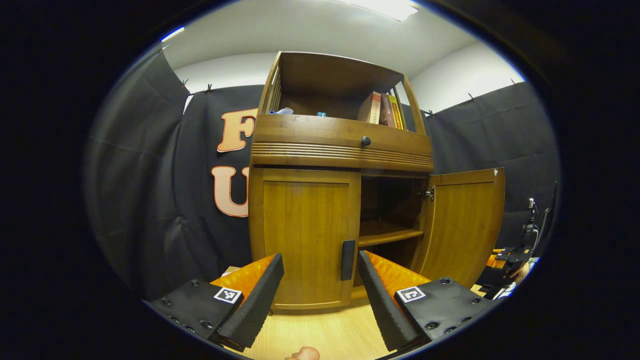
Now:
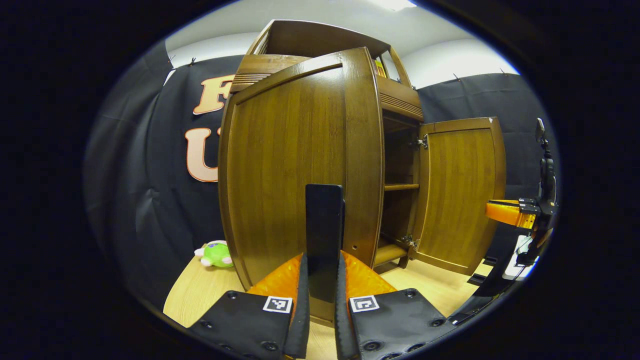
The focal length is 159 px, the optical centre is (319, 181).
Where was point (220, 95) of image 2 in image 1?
[241, 132]
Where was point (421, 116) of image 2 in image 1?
[431, 166]
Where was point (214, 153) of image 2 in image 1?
[240, 192]
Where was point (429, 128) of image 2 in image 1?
[437, 179]
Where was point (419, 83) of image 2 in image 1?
[435, 106]
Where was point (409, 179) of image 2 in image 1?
[416, 225]
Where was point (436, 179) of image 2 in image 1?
[437, 229]
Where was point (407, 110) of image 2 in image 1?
[416, 167]
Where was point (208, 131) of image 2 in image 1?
[233, 170]
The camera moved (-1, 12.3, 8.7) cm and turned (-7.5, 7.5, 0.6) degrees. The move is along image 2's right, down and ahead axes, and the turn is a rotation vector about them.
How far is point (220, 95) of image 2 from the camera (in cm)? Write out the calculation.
In image 1: (241, 132)
Lens distortion: too large to triangulate
Depth ≈ 64.2 cm
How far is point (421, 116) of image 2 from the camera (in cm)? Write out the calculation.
In image 1: (431, 166)
Lens distortion: too large to triangulate
Depth ≈ 38.8 cm
